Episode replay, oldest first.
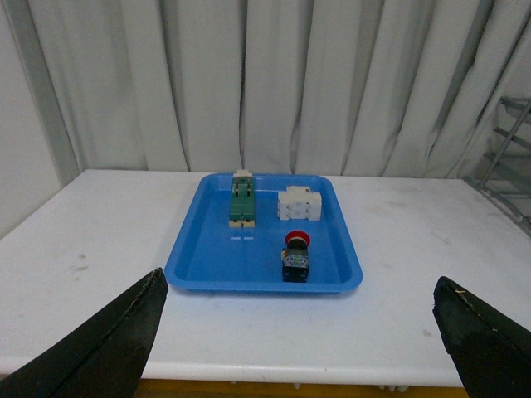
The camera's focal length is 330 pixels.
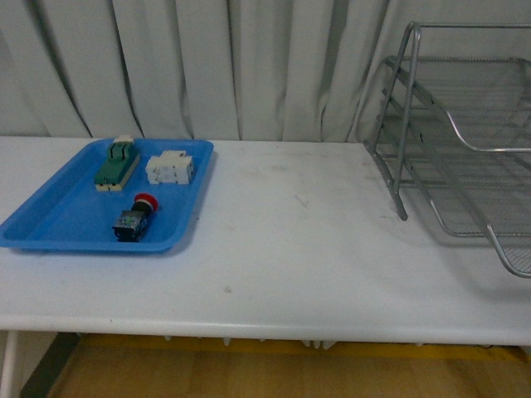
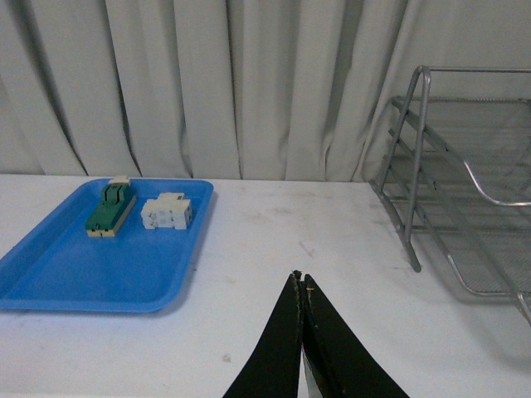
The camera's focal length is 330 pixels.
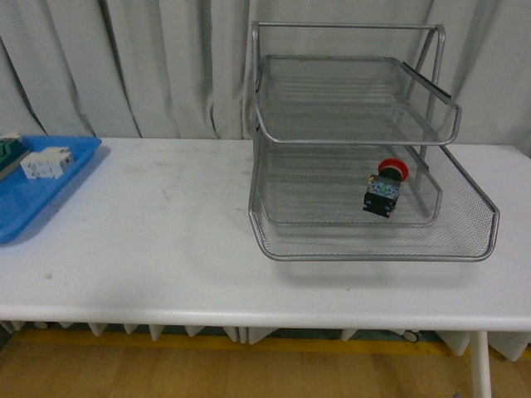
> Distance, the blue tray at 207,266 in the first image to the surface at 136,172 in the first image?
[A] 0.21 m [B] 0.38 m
B
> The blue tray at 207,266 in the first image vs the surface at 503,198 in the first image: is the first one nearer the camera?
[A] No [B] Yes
B
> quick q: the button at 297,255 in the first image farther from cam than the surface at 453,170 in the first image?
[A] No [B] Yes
A
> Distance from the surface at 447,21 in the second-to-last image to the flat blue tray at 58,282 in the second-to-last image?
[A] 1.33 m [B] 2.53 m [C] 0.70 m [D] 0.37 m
C
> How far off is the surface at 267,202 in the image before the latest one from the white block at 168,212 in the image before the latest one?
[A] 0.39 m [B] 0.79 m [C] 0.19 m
C
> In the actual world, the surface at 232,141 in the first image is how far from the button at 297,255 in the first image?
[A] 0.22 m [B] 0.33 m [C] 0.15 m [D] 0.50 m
B
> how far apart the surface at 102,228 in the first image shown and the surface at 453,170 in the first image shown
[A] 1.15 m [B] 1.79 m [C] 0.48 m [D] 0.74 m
D
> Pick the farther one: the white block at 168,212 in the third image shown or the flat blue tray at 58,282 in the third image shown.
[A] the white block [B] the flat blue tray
A
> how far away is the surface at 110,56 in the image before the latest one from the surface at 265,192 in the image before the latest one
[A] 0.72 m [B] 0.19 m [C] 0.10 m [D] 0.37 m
D
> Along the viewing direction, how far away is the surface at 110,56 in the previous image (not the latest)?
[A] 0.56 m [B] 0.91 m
A
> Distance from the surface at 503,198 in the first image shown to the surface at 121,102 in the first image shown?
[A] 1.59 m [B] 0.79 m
B
